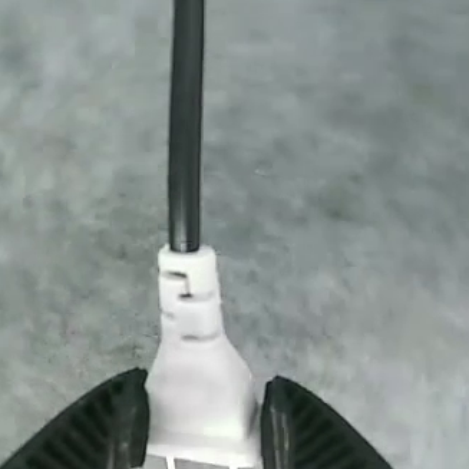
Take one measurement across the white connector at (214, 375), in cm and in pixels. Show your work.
Physical size ~ 1.9 cm
Endpoints: (148, 377), (251, 375)
Size in the image = sqrt((251 - 148)**2 + (377 - 375)**2) = 103 px
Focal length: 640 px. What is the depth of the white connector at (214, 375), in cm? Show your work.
Depth = focal length * physical size / size in the image = 640 * 1.9 / 103 = 11.8 cm
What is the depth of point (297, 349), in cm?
17.8
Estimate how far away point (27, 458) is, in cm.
9.9
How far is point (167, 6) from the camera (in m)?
0.138
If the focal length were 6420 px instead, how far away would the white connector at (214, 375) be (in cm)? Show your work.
Depth = focal length * physical size / size in the image = 6420 * 1.9 / 103 = 118.4 cm
